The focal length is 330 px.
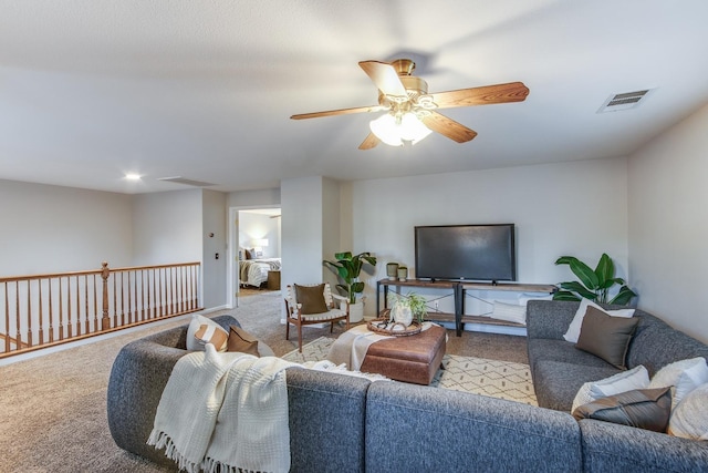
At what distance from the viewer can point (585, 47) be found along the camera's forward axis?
5.75 ft

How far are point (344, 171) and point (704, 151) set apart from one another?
3.64 metres

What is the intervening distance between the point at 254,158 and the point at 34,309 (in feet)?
16.9

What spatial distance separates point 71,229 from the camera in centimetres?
611

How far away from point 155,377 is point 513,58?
2.62 meters

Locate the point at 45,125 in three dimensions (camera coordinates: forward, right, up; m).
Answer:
(2.83, -2.62, 0.94)

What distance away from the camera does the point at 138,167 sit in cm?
444

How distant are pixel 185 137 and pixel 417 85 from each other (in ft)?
7.95

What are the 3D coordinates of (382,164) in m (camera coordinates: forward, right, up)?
(4.45, 0.38, 0.96)

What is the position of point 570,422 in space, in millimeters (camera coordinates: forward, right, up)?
(1122, 728, -625)

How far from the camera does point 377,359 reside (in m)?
2.90

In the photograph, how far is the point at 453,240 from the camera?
4.79m

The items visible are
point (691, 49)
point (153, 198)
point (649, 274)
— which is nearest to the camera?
point (691, 49)

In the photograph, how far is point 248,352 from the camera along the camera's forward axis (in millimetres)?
2170

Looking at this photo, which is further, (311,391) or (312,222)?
(312,222)

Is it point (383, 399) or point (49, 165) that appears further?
point (49, 165)

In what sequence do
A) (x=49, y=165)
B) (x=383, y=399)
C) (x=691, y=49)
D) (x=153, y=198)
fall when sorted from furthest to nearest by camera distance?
(x=153, y=198), (x=49, y=165), (x=691, y=49), (x=383, y=399)

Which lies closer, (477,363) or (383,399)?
(383,399)

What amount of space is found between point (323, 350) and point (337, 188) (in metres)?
2.73

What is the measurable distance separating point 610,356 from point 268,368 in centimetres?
245

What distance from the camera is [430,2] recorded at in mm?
1420

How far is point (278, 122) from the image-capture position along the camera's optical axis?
9.23 feet

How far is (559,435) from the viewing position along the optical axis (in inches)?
43.1
